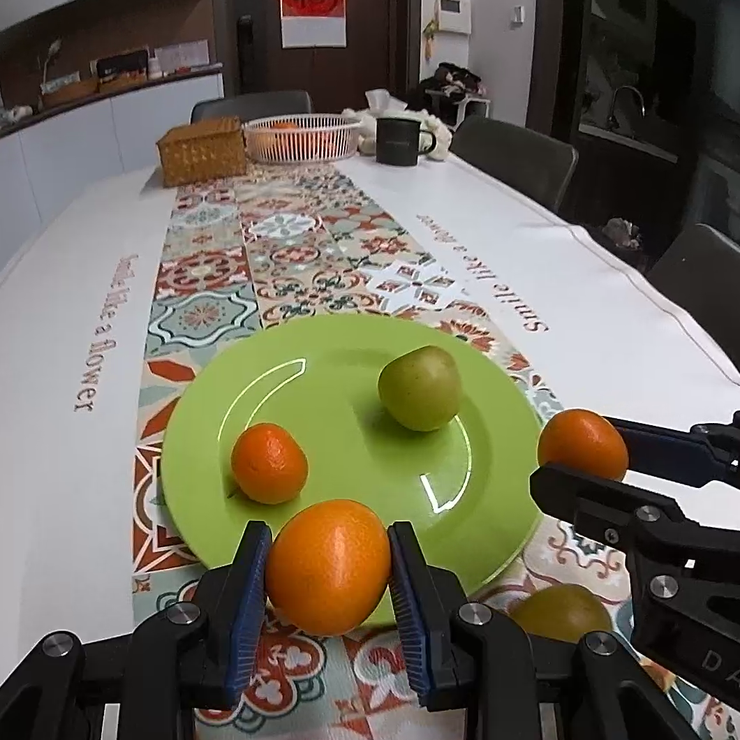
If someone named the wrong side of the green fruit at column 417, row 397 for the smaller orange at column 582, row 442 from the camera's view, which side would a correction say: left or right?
right
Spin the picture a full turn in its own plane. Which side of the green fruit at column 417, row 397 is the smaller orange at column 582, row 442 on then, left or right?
right
